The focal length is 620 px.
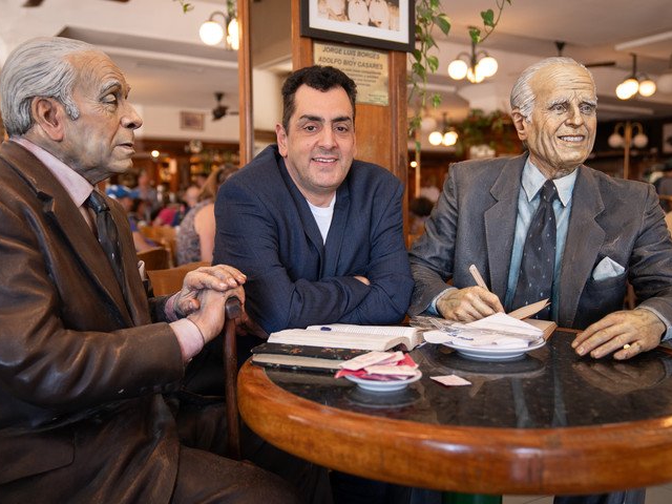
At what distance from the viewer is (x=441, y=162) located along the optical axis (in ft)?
62.6

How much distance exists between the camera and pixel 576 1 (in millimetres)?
7126

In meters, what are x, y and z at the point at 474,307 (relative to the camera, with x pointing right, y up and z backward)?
(0.38, -0.15, -1.68)

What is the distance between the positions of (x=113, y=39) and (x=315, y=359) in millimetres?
7383

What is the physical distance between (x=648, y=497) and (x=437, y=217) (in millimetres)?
1555

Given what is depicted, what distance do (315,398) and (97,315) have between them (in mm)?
497

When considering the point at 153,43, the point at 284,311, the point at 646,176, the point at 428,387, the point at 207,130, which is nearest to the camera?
the point at 428,387

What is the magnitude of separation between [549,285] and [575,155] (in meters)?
0.41

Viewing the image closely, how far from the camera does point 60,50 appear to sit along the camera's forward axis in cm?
130

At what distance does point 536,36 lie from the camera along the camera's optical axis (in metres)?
8.54

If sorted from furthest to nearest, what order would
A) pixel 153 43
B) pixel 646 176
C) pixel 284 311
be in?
1. pixel 646 176
2. pixel 153 43
3. pixel 284 311

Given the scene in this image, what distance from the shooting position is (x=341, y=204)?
208 cm

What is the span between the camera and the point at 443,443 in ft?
3.05

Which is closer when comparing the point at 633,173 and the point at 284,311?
the point at 284,311

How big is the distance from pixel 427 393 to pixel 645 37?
9458 millimetres

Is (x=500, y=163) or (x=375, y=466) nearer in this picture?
(x=375, y=466)

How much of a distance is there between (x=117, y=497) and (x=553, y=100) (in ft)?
5.17

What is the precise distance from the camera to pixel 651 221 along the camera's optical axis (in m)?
1.91

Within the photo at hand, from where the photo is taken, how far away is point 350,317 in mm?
1827

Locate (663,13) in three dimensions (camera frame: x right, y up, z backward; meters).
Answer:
(4.06, 2.96, -7.70)

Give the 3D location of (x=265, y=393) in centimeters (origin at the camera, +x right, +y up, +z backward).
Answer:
(-13, -26, -116)

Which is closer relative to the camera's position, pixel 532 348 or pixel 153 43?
pixel 532 348

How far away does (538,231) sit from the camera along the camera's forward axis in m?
1.98
